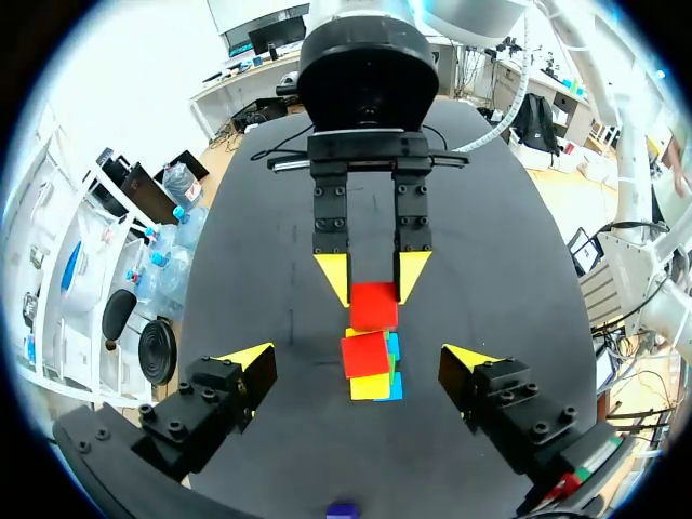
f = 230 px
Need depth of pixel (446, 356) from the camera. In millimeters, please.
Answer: Roughly 94 mm
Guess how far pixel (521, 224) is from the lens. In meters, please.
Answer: Roughly 0.31 m
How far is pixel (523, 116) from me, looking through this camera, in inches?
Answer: Roughly 42 in
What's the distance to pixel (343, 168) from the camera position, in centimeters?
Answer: Roughly 14 cm
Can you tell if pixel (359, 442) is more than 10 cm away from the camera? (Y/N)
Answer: Y
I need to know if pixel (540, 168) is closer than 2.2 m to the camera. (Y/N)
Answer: Y
